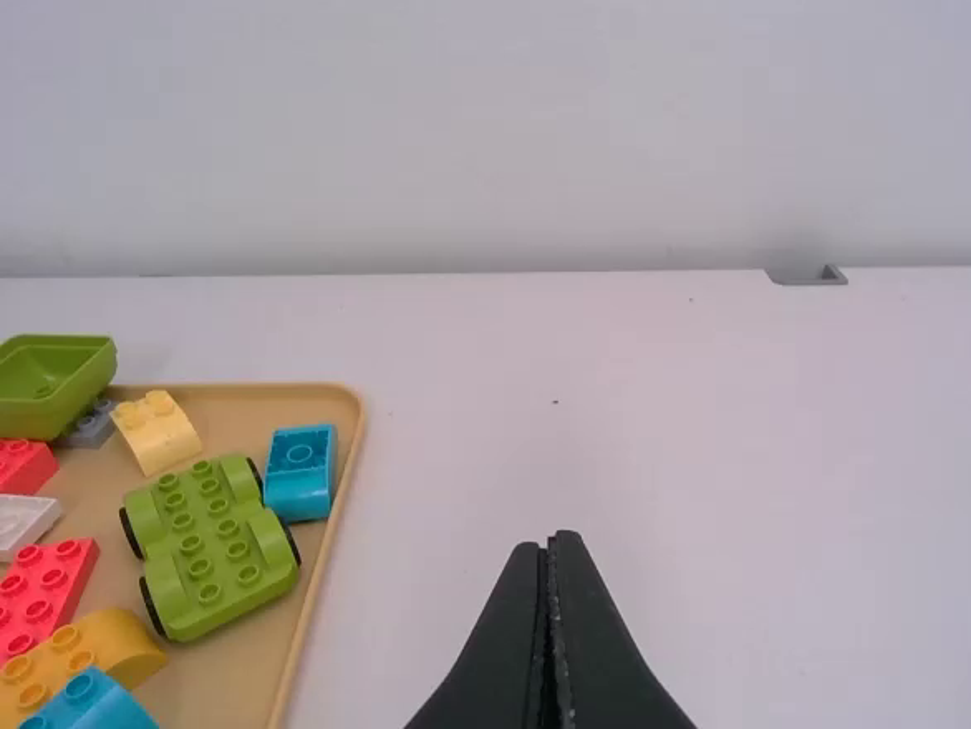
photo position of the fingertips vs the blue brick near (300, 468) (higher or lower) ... lower
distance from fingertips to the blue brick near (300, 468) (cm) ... 27.2
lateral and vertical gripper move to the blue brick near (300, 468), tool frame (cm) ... left: 12.6, down: 13.5
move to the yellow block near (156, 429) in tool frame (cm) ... left: 21.7, down: 13.2, forward: 23.0
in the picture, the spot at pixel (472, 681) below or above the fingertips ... below
